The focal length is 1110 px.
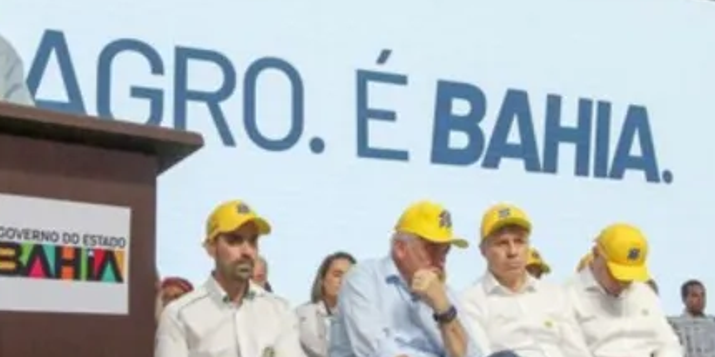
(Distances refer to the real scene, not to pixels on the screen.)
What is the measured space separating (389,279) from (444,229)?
9.1 inches

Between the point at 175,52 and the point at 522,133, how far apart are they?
1603 mm

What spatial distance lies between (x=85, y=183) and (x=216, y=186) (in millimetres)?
2605

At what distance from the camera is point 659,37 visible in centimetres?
541

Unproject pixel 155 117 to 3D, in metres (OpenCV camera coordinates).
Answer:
(-0.74, -0.23, 4.02)

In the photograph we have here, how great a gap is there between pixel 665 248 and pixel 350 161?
1.65 meters

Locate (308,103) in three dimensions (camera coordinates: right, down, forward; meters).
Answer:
(-0.20, -0.29, 4.37)

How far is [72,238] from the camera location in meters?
1.48

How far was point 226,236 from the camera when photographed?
133 inches

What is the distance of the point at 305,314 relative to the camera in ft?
12.9

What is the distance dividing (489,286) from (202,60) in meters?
1.37

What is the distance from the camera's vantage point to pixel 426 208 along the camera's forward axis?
345cm

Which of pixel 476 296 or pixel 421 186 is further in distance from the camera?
pixel 421 186

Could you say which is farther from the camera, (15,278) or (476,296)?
(476,296)

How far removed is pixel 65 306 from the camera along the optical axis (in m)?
1.46

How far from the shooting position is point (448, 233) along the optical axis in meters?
3.48

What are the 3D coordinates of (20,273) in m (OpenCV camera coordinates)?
(-0.44, 0.12, 1.42)

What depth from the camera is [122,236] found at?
5.04 ft

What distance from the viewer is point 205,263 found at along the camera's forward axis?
4.03 metres

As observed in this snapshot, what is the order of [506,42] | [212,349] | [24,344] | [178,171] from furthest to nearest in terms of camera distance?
[506,42], [178,171], [212,349], [24,344]

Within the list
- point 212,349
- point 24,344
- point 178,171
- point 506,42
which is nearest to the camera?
point 24,344

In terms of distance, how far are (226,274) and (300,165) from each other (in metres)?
1.06

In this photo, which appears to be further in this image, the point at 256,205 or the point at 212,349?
the point at 256,205
